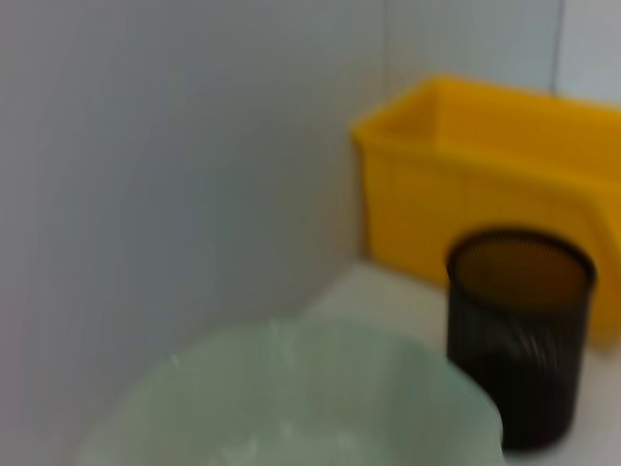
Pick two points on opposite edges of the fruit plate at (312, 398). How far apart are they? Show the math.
Actual span ≈ 19.0 cm
Edges: (128, 392), (483, 392)
Apparent span = 483 − 128 = 355 px
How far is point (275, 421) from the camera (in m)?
0.427
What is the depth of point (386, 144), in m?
0.520
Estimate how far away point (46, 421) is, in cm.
36.3
